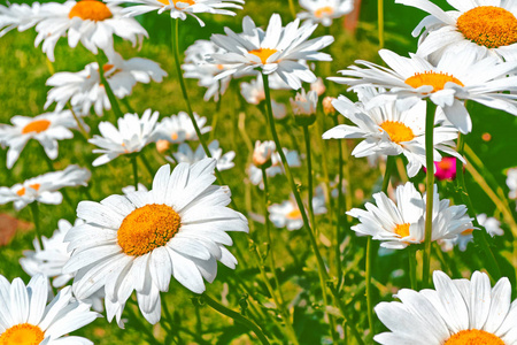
Is the thin flower stem located at (x=429, y=189) less than 80 centimetres from the camera?
Options: Yes | No

Yes

Given the point at (x=54, y=267) and the point at (x=300, y=74), return the one closer to the camera.
Options: the point at (x=300, y=74) | the point at (x=54, y=267)

the point at (x=300, y=74)

i need the depth for the yellow pollen disc located at (x=147, y=229)
Options: 34.0 centimetres | 21.5 centimetres

34.0 centimetres

How far are the white daisy flower located at (x=155, y=239) and the yellow pollen disc located at (x=147, y=229) from each other?

0.5 centimetres

I'd like to know the distance between the thin flower stem located at (x=429, y=189) and the point at (x=491, y=89).
Options: 0.8 centimetres | 2.4 centimetres | 1.4 centimetres | 4.2 centimetres

4.2 centimetres

Give the depth of the white daisy flower located at (x=155, y=239) relative to the camera.
Options: 33.9 centimetres | 120.5 centimetres | 63.9 centimetres | 227.1 centimetres

33.9 centimetres

Not the pixel distance, the real one: how far is the point at (x=300, y=74) from the point at (x=155, y=266)?
Options: 25.4 centimetres | 10.8 centimetres | 16.6 centimetres | 7.0 centimetres

10.8 centimetres

